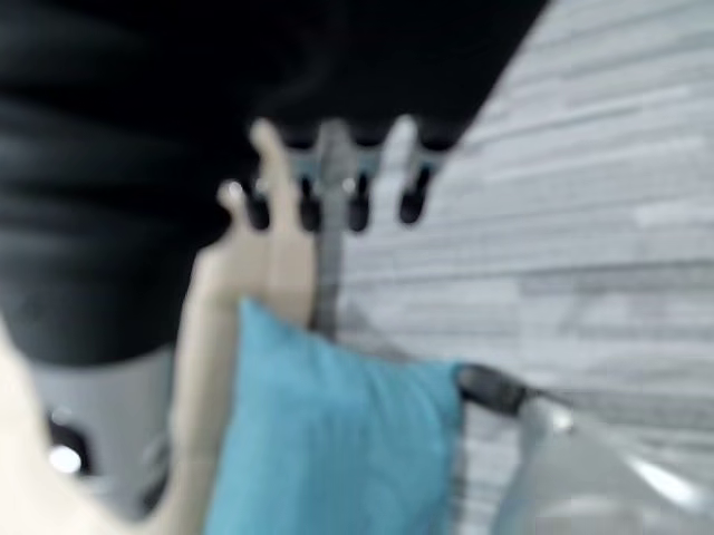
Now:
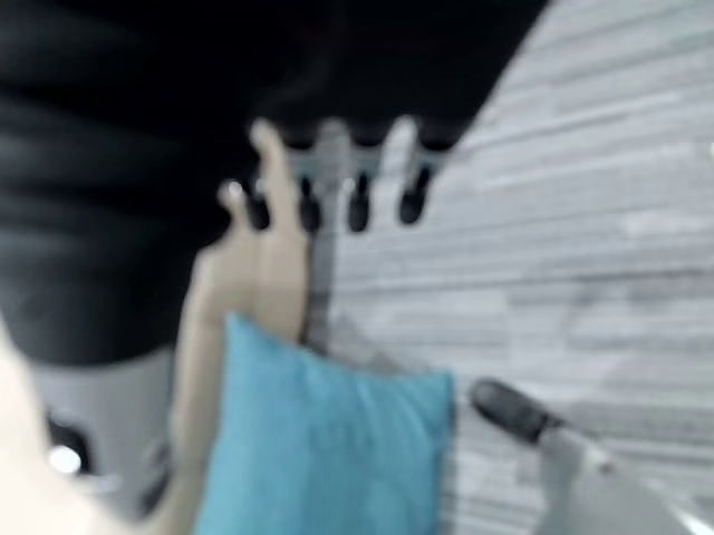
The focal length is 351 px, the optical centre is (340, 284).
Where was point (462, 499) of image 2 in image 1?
[473, 486]
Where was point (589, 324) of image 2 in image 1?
[600, 314]
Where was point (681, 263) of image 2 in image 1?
[691, 254]
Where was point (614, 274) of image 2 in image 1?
[624, 264]
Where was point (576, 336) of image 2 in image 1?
[587, 325]
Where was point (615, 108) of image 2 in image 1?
[625, 102]
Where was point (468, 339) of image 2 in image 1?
[478, 329]
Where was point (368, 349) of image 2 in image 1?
[378, 339]
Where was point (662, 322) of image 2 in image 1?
[672, 312]
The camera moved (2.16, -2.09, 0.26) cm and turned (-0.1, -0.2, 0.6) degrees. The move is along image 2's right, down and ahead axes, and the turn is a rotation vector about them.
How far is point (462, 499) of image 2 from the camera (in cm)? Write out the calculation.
Same point in image 1: (473, 486)
Lens distortion: small
With the camera's turn undone = (473, 486) rotated by (0.1, 0.2, -0.6) degrees = (476, 484)
Shift in y = 484 - 499 = -15 px
Pixels from centre = 484 - 284 = 200 px
Depth = (focal length * move down - pixels from centre * move ahead) / shift = (351 * (-2.09) - 200 * 0.26) / (-15) = (-733.59 - 52) / (-15) = -785.59 / (-15) = 52.4 cm
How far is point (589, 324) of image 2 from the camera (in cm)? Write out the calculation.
Same point in image 1: (600, 314)
Lens distortion: small
With the camera's turn undone = (600, 314) rotated by (0.1, 0.2, -0.6) degrees = (602, 311)
Shift in x = 602 - 589 = 13 px
Pixels from centre = 602 - 340 = 262 px
Depth = (focal length * move right - pixels from centre * move ahead) / shift = (351 * 2.16 - 262 * 0.26) / 13 = (758.16 - 68.12) / 13 = 690.04 / 13 = 53.1 cm
